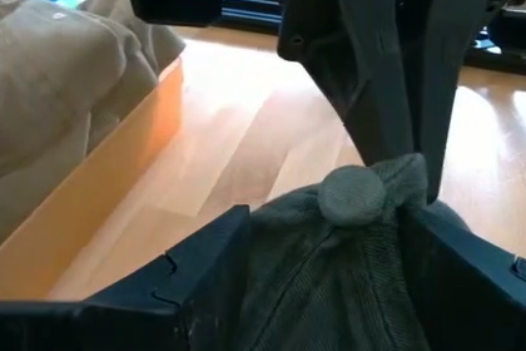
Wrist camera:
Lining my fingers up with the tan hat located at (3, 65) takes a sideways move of 6.9 inches to the left.
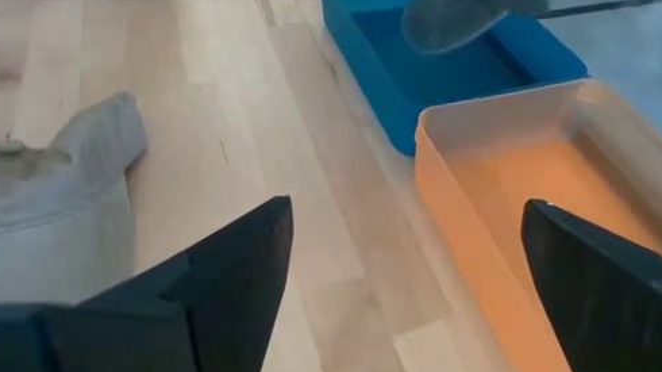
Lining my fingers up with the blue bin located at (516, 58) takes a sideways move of 5.8 inches to the right.
